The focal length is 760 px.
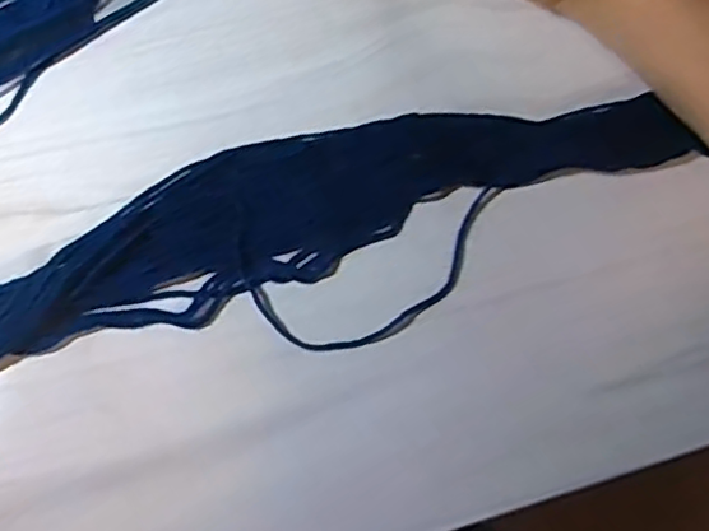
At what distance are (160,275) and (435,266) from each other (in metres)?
0.12

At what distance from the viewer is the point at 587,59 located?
39.6 centimetres

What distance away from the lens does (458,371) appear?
34.4 centimetres

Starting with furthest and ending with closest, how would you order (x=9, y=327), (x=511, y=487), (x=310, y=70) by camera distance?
1. (x=310, y=70)
2. (x=511, y=487)
3. (x=9, y=327)

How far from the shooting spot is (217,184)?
0.33 meters

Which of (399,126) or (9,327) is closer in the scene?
(9,327)

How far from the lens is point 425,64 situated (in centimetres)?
38.5

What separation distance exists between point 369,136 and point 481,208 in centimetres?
6.1

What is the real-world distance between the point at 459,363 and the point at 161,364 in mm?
130

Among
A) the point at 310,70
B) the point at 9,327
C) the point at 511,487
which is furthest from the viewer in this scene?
the point at 310,70

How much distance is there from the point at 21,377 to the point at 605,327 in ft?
0.84

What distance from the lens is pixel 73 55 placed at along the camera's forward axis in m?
0.34

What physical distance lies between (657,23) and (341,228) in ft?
0.53

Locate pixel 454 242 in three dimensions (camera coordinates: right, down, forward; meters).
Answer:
(0.043, -0.010, 0.355)

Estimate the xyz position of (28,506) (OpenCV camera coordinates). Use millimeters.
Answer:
(-131, 97, 289)

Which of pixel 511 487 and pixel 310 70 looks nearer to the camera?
pixel 511 487

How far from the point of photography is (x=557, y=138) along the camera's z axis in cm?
37.4

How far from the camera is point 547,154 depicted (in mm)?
373

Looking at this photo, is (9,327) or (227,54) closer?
(9,327)

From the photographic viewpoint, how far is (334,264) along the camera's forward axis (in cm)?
34.4

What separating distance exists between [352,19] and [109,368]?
20.8 cm

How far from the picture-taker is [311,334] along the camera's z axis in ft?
1.08

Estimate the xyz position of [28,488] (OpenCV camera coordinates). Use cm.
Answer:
(-13.2, 9.0, 29.0)
